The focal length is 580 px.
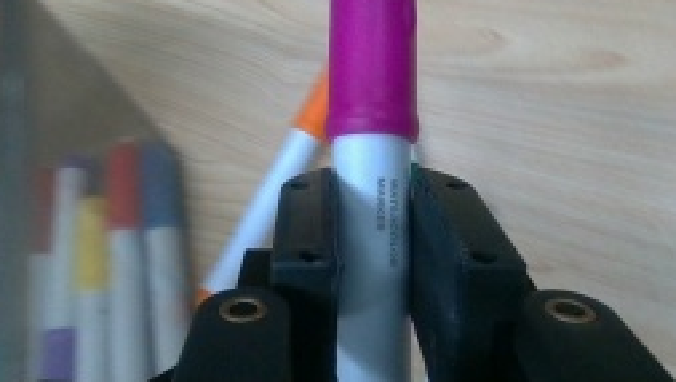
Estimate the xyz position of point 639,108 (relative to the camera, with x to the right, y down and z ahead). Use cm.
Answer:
(12.0, -3.3, 23.5)

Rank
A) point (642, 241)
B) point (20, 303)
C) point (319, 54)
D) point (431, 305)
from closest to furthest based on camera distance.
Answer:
point (431, 305)
point (20, 303)
point (642, 241)
point (319, 54)

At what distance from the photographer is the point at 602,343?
0.067 m

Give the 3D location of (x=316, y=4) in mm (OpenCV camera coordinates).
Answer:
(-11, -96, 298)

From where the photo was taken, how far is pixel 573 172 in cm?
23.4

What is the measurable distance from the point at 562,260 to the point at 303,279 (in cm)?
17.3

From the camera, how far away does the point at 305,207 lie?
9.1 cm

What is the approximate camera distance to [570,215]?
22.8 cm

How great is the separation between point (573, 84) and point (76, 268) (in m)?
0.230

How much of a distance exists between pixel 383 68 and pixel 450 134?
157 millimetres

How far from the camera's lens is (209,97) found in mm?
297

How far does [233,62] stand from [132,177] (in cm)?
8.0

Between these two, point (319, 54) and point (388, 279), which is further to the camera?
point (319, 54)

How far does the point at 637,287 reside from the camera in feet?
0.701

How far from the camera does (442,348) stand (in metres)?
0.081

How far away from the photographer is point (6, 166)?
14.7 cm

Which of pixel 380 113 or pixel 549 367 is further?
pixel 380 113

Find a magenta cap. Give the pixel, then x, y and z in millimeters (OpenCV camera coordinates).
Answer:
[370,22], at (6, -30, 103)
